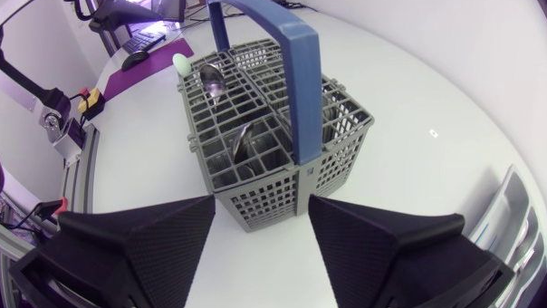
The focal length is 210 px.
Along the optical axis, the spot at [90, 164] is offset behind the spot at [418, 201] by 7 centimeters.
The depth of the spot at [351, 81] minus the depth of the spot at [215, 293] comes out to 20 centimeters.
As for the spot at [269, 74] and the spot at [425, 78], the farther away is the spot at [425, 78].
The spot at [425, 78] and the spot at [215, 293] sit about 61 centimeters from each other.
Looking through the camera, the spot at [101, 182] is about 29 centimeters away.
A string stretched from the spot at [418, 201] to the spot at [101, 182] would measure 54 centimeters.
Going straight from the spot at [269, 74] to the spot at [351, 81] covers 25 centimeters.
